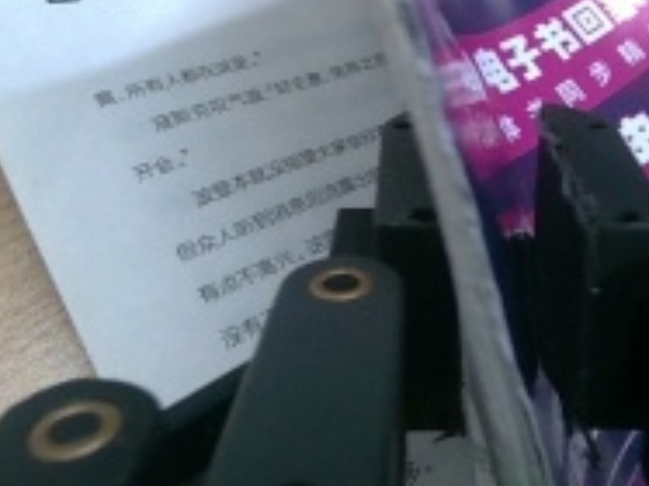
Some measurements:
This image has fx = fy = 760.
The depth gap between pixel (53, 331) and the farther pixel (380, 46) is 3 cm.
Seen from the camera, pixel (262, 67) lies at a depth of 14 cm.
The distance between the lens and pixel (234, 151) is 13 cm.
Pixel (574, 157) appears at a camera distance of 8 cm.
Pixel (390, 317) sits 7 cm from the camera.
The distance from the camera to pixel (574, 345) is 8 cm.
The distance of pixel (234, 151) from pixel (53, 331) is about 4 cm.
